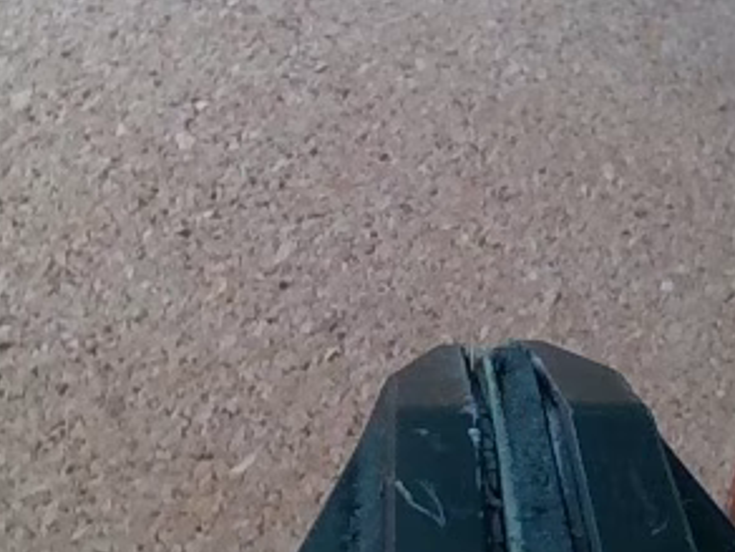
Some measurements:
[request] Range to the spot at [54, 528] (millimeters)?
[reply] About 141 mm.
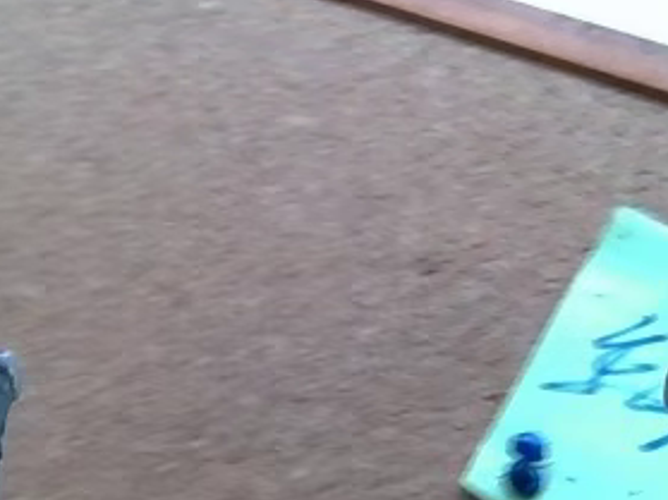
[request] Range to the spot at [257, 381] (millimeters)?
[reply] About 201 mm.
